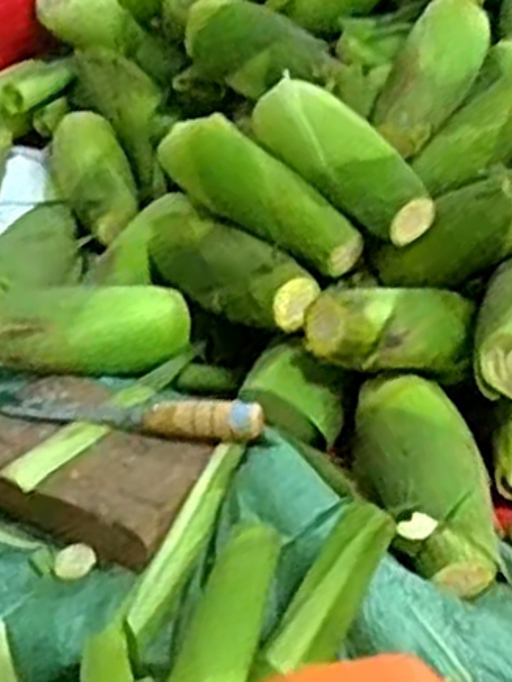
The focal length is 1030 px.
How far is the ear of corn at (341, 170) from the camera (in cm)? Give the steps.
Edge pixels: (265, 92), (429, 228)
Real size ≈ 18.1 cm
Size in the image = √((429 − 265)² + (228 − 92)²) = 213 px
Distance from the camera = focal length × real size / size in the image = 1030 × 18.1 / 213 = 87.5 cm
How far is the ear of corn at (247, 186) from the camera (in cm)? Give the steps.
Edge pixels: (171, 128), (349, 271)
Real size ≈ 19.5 cm
Size in the image = √((349 − 171)² + (271 − 128)²) = 228 px
Distance from the camera = focal length × real size / size in the image = 1030 × 19.5 / 228 = 88.1 cm
